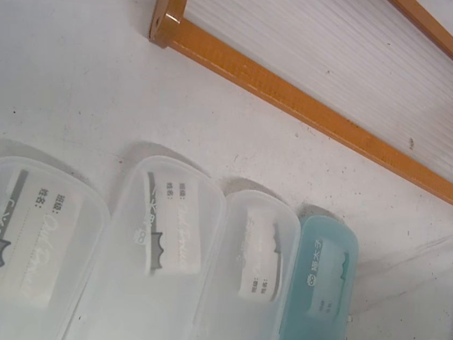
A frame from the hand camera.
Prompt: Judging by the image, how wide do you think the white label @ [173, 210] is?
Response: 4.1 cm

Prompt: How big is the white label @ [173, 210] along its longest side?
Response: 7.1 cm

